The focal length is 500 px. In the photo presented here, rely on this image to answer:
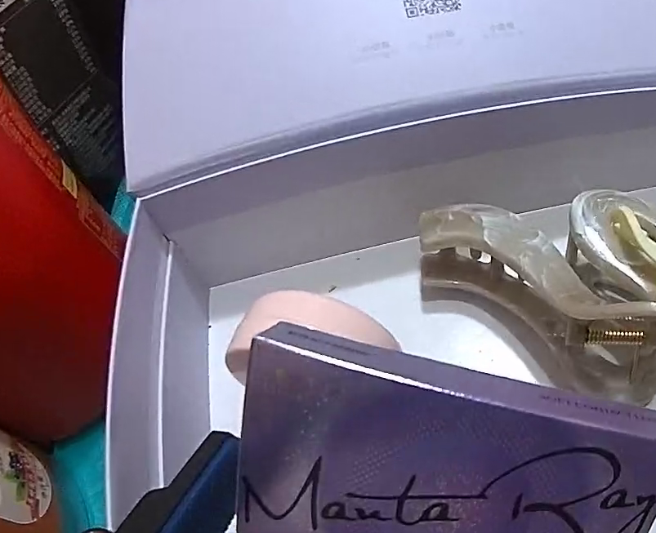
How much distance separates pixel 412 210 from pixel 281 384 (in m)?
0.102

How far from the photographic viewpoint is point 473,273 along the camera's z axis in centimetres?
16.2

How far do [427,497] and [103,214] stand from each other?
163 mm

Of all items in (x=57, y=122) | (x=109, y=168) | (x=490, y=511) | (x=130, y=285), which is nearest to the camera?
(x=490, y=511)

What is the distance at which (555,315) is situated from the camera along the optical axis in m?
0.137

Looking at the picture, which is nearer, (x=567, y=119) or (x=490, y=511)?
(x=490, y=511)

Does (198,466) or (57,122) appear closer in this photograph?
(198,466)

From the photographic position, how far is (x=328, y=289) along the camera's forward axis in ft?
0.617

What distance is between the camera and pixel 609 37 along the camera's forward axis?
140 mm

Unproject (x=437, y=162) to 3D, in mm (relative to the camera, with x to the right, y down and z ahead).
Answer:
(36, -35, 162)

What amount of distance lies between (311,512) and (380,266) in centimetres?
10.7

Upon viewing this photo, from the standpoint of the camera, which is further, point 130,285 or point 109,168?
point 109,168

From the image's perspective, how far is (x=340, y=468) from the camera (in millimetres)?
93

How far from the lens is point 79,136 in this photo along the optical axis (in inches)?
8.71

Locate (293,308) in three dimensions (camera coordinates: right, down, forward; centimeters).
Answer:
(-0.9, 1.1, 12.8)

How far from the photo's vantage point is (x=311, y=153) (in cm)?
15.5

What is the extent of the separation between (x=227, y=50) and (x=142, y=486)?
136mm

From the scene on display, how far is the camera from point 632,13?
0.139 meters

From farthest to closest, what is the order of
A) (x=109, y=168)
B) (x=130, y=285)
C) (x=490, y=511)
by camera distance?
(x=109, y=168) > (x=130, y=285) > (x=490, y=511)

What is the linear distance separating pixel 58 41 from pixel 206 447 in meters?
0.195

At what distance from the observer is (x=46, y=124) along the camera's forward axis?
0.669ft

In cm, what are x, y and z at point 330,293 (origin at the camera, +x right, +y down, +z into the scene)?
(0.1, 1.0, 18.7)

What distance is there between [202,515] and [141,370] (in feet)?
0.196
